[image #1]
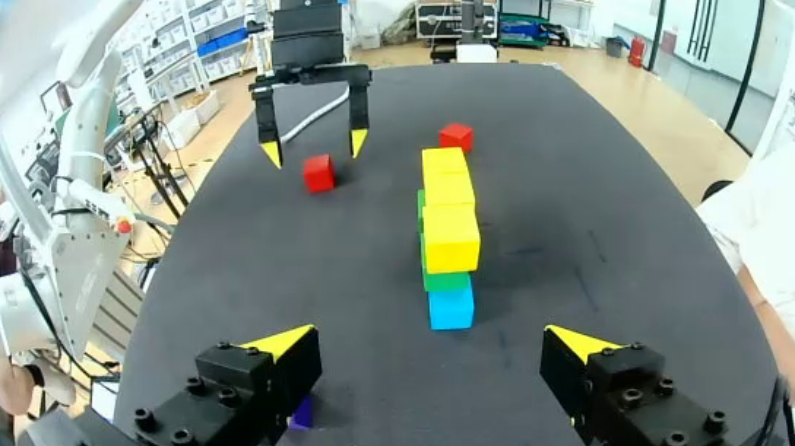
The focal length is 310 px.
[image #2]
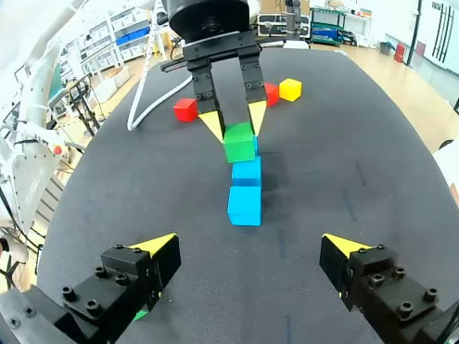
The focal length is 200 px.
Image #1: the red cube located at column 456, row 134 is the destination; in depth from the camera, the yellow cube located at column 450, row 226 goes farther
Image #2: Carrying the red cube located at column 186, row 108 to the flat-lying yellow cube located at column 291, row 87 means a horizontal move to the right in the frame.
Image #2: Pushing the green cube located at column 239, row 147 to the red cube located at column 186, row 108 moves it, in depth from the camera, farther
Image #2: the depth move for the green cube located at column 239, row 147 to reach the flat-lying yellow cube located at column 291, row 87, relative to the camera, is farther
